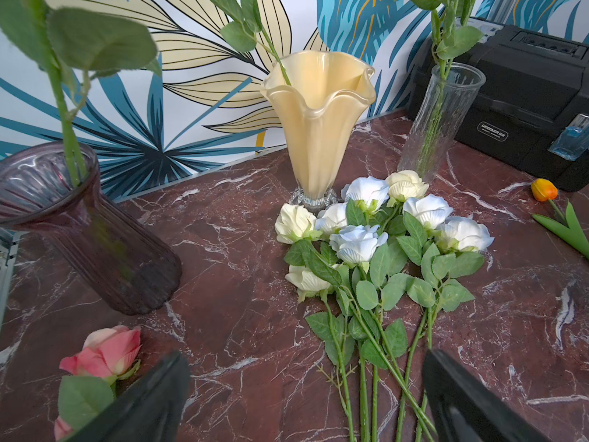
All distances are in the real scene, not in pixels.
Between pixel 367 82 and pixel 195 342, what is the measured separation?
39.1 centimetres

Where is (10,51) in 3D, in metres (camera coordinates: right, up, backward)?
(-0.370, 0.207, -0.339)

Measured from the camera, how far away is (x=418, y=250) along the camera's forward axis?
373 mm

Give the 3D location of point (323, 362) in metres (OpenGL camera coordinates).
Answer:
(0.039, -0.177, -0.331)

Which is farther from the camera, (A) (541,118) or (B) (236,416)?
(A) (541,118)

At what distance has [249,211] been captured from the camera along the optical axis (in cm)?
48.3

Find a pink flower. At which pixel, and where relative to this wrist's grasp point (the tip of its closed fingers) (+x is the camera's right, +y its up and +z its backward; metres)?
[108,350], offset (-0.222, -0.092, -0.205)

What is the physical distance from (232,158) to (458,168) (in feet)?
1.69

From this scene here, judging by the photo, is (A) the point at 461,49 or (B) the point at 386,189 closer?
(A) the point at 461,49

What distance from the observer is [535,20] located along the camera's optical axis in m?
0.58

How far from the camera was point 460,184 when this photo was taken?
512 millimetres

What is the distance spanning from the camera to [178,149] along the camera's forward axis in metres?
0.52

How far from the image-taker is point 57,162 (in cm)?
26.3

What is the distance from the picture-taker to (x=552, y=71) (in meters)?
0.42

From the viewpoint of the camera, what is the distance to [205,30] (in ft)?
1.35

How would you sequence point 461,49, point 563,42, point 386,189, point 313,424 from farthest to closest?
1. point 563,42
2. point 386,189
3. point 461,49
4. point 313,424

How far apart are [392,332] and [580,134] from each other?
18.76 inches

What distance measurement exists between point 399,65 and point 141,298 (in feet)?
2.41
